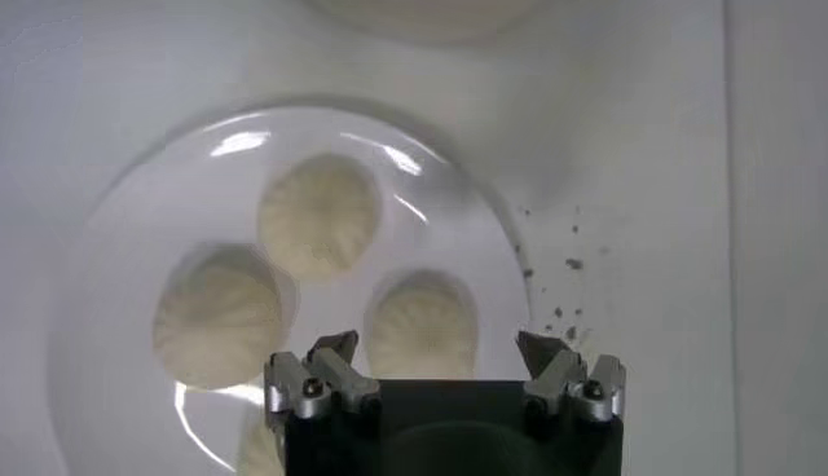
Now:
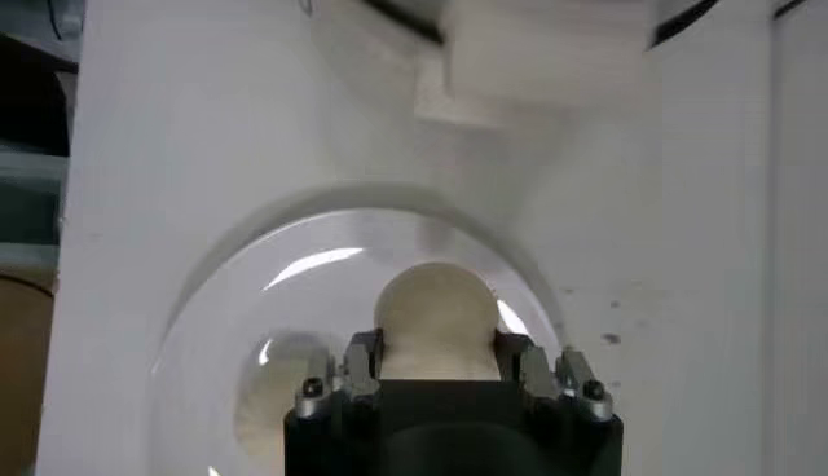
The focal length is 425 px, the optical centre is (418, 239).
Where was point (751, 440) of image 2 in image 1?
[721, 376]
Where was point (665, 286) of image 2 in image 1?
[628, 212]
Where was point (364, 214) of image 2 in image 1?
[306, 112]
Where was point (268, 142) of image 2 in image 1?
[209, 46]
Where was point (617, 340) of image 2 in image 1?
[580, 266]
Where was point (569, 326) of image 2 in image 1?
[529, 250]
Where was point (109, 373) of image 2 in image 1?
[14, 284]
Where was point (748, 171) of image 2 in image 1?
[708, 100]
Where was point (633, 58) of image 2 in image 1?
out of view
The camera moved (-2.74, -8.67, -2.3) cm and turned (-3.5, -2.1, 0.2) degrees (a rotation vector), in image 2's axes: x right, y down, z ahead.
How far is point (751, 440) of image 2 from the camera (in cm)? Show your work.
In image 1: (721, 376)
Lens distortion: small
Without the rotation = (721, 376) rotated by (3.5, 2.1, -0.2) degrees = (740, 350)
Disparity in y = 350 - 440 = -90 px
Pixels from centre = 350 - 239 = 111 px
Depth = (focal length * move down - pixels from centre * move ahead) / disparity = (425 * (-8.67) - 111 * (-2.3)) / (-90) = (-3684.75 - (-255.3)) / (-90) = -3429.45 / (-90) = 38.1 cm
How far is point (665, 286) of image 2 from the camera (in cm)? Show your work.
In image 1: (628, 212)
Lens distortion: small
Without the rotation = (628, 212) rotated by (3.5, 2.1, -0.2) degrees = (649, 184)
Disparity in y = 184 - 286 = -102 px
Pixels from centre = 184 - 239 = -55 px
Depth = (focal length * move down - pixels from centre * move ahead) / disparity = (425 * (-8.67) - (-55) * (-2.3)) / (-102) = (-3684.75 - 126.5) / (-102) = -3811.25 / (-102) = 37.4 cm
